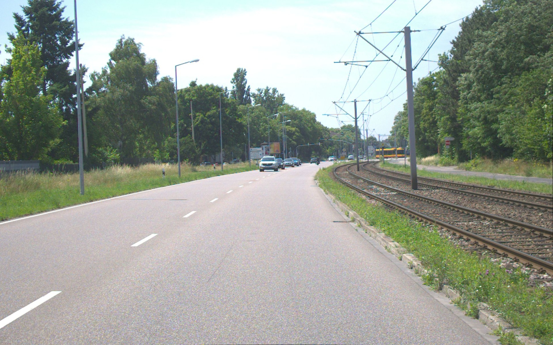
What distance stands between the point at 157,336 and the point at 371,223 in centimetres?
1512

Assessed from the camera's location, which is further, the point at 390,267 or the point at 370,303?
the point at 390,267

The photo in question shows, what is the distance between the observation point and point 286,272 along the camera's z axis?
13.7m

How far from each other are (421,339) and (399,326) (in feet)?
2.34

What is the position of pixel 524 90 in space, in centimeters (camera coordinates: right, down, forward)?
(1775, -559, 7026)

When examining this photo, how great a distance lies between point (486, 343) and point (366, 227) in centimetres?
1486

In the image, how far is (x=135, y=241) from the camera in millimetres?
19250

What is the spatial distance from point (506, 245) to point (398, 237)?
6.44 feet

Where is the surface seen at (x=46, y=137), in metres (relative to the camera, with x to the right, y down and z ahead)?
(-16.59, -2.26, 71.68)

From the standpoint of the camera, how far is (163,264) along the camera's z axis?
14.6 meters

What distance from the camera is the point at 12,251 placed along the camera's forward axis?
1699cm

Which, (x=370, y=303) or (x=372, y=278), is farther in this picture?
(x=372, y=278)

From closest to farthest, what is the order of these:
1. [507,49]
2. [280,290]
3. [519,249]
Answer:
[280,290]
[519,249]
[507,49]

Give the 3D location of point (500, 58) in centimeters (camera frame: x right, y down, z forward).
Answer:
(1802, -874, 7868)

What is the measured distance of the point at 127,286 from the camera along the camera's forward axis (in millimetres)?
12052

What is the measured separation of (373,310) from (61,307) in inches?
128

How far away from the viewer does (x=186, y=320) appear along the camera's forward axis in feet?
31.2

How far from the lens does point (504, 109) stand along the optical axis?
77.1 meters

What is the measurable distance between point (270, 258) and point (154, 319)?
6.26 metres

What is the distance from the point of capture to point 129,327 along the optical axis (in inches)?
357

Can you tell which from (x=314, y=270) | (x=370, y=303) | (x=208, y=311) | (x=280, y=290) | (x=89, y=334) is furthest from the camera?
(x=314, y=270)

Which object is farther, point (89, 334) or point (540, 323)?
point (89, 334)

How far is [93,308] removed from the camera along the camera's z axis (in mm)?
10216
